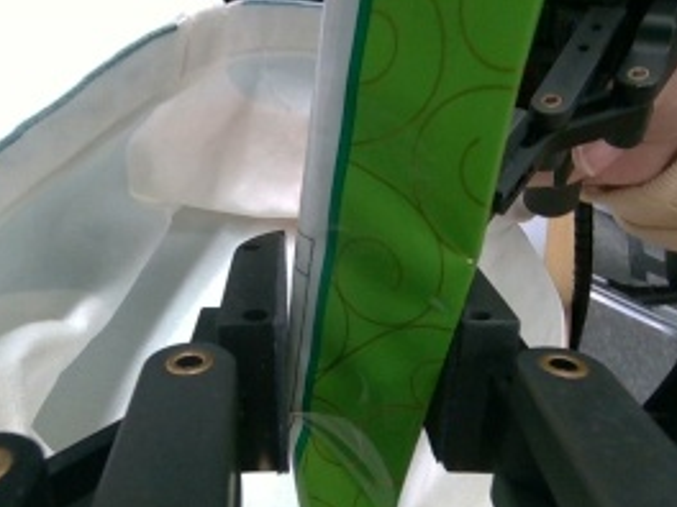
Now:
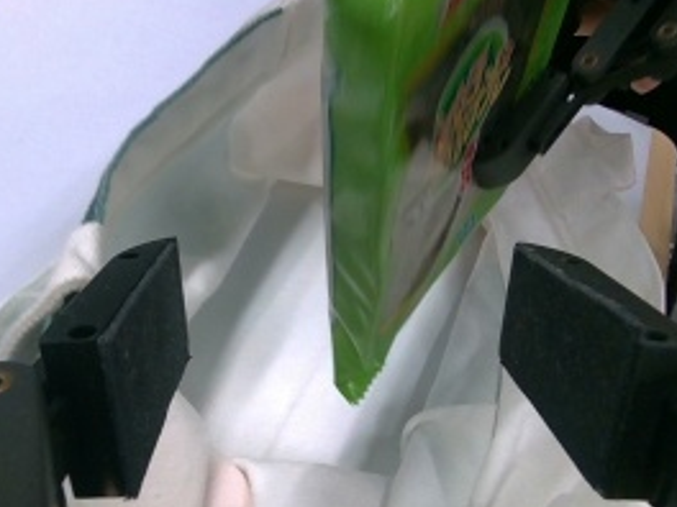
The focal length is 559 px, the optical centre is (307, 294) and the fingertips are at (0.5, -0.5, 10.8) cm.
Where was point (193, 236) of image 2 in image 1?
[78, 268]
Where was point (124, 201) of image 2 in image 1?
out of view
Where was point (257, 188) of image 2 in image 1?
[158, 213]
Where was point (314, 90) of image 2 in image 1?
[221, 112]
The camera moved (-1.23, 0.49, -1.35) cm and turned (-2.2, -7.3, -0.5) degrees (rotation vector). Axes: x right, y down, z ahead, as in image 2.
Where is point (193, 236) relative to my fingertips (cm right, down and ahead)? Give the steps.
Match in image 1: (78, 268)
Lens distortion: small
Without the rotation = (78, 268) rotated by (2.2, 7.3, 0.5) degrees = (157, 246)
Disparity in x = 157 - 193 = -36 px
Pixels from centre = 157 - 307 = -150 px
Depth = (focal length * move right - pixels from centre * move ahead) / disparity = (559 * (-1.23) - (-150) * (-1.35)) / (-36) = (-687.57 - 202.5) / (-36) = -890.07 / (-36) = 24.7 cm
Right of the camera = (x - centre x) * depth / focal length = (193 - 307) * 24.7 / 559 = -5.0 cm
Down from the camera = (y - centre y) * depth / focal length = (236 - 294) * 24.7 / 559 = -2.6 cm
Offset = (right, down, depth) - fingertips = (-5.0, -2.6, 24.7) - (0.5, -0.5, 10.8) = (-5.5, -2.1, 13.9) cm
Between the fingers? no
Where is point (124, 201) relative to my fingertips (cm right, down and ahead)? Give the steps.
Match in image 1: out of view, so can't triangulate
Estimated depth ≈ 16.8 cm
Right of the camera = (x - centre x) * depth / focal length = (124 - 307) * 16.8 / 559 = -5.5 cm
Down from the camera = (y - centre y) * depth / focal length = (201 - 294) * 16.8 / 559 = -2.8 cm
Offset = (right, down, depth) - fingertips = (-5.5, -2.8, 16.8) - (0.5, -0.5, 10.8) = (-6.0, -2.3, 6.0) cm
Between the fingers? no
